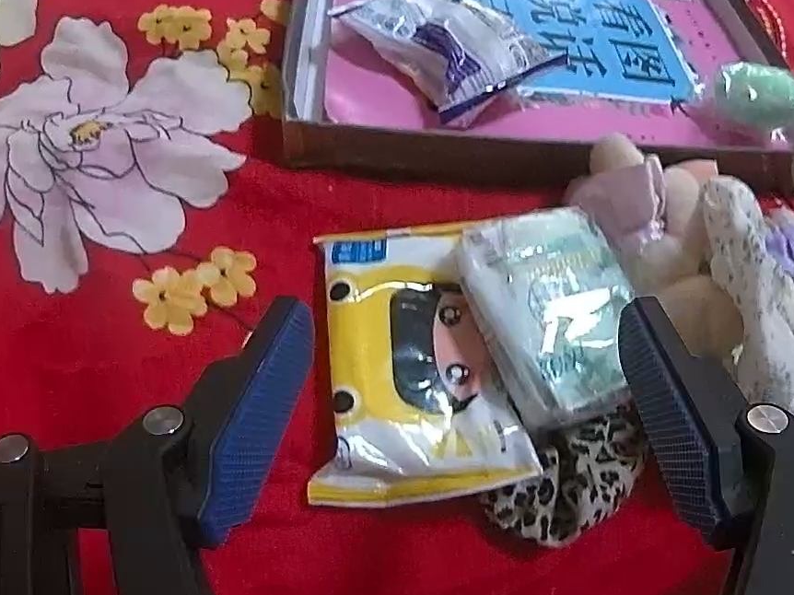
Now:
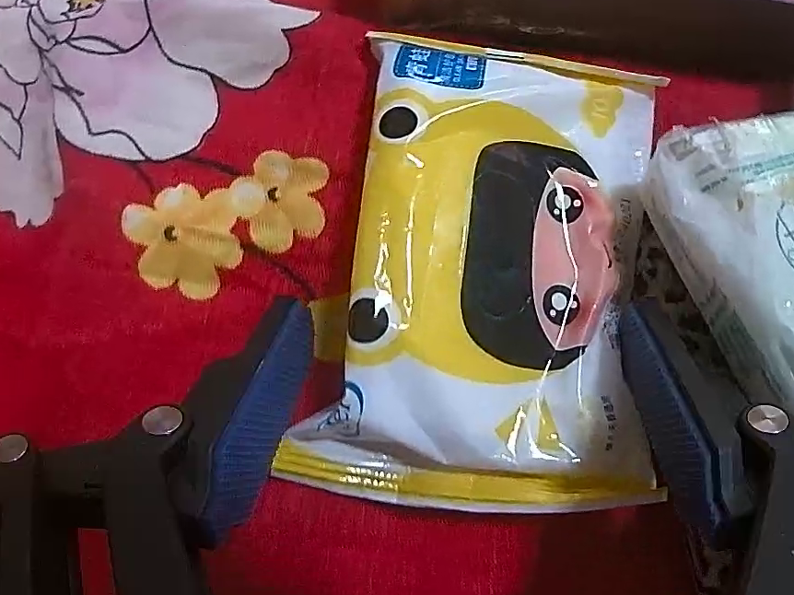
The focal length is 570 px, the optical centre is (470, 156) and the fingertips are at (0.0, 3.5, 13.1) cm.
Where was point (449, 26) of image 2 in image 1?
[327, 163]
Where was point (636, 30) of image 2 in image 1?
[449, 163]
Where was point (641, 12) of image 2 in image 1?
[454, 154]
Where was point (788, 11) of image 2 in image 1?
[554, 147]
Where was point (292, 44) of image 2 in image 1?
[229, 180]
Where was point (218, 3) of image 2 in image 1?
[181, 149]
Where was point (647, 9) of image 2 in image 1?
[457, 152]
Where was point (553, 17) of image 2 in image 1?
[394, 157]
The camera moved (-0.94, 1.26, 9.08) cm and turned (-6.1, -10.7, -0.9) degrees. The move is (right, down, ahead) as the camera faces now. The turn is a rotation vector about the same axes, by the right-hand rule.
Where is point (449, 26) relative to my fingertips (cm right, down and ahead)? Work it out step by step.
Same point in image 1: (327, 163)
Lens distortion: small
Without the rotation = (327, 163) rotated by (6.1, 10.7, 0.9) degrees = (436, 101)
Parallax in y = 101 - 26 = 75 px
Pixels from centre = 101 - 156 = -55 px
Depth = (focal length * move down - pixels from centre * move ahead) / parallax = (570 * 1.26 - (-55) * 9.08) / 75 = (718.2 - (-499.4)) / 75 = 1217.6 / 75 = 16.2 cm
Right of the camera = (x - centre x) * depth / focal length = (449 - 470) * 16.2 / 570 = -0.6 cm
Down from the camera = (y - centre y) * depth / focal length = (26 - 156) * 16.2 / 570 = -3.7 cm
From the fingertips = (right, down, depth) - fingertips = (-0.6, -3.7, 16.2) - (0.0, 3.5, 13.1) = (-0.6, -7.2, 3.1) cm
Is that point where the fingertips would close? no
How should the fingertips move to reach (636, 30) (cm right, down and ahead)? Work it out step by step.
Same point in image 1: (449, 163)
Lens distortion: too large to triangulate
Estimated depth ≈ 15.1 cm
Right of the camera ≈ 4.6 cm
Down from the camera ≈ -3.5 cm
From the fingertips = (right, down, depth) - fingertips = (4.6, -3.5, 15.1) - (0.0, 3.5, 13.1) = (4.6, -7.0, 2.0) cm
Is that point where the fingertips would close? no
